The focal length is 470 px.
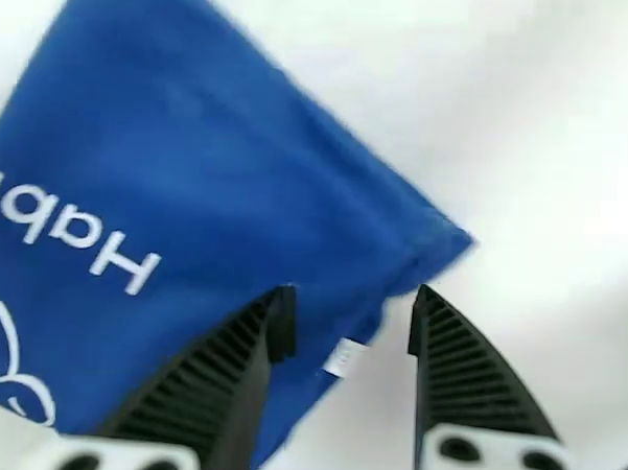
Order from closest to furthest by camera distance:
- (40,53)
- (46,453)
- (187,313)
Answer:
(46,453), (40,53), (187,313)

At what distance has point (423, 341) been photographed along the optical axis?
0.10 meters

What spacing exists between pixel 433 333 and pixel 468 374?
15 millimetres

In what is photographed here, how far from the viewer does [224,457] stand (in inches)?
3.18

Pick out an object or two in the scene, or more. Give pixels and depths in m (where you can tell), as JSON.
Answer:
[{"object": "small white tag", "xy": [344, 357]}, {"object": "blue shirt", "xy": [192, 171], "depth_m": 0.145}]

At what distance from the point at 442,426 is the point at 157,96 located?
0.373 feet

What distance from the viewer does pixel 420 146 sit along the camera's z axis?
16.1cm

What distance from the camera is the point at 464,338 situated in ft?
0.34

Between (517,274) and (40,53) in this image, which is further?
(517,274)

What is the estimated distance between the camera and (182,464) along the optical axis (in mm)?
72

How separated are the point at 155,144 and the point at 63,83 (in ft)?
0.09

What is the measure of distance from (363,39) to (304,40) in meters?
0.02

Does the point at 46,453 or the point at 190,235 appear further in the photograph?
the point at 190,235

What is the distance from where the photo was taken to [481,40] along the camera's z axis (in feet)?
0.48

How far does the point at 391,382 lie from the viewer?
21.1 cm

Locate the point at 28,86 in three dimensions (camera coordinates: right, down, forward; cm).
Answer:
(-7.9, -4.1, 13.1)

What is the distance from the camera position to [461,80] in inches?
5.95

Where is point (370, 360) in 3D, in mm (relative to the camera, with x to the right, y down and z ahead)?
(25, 55, 205)
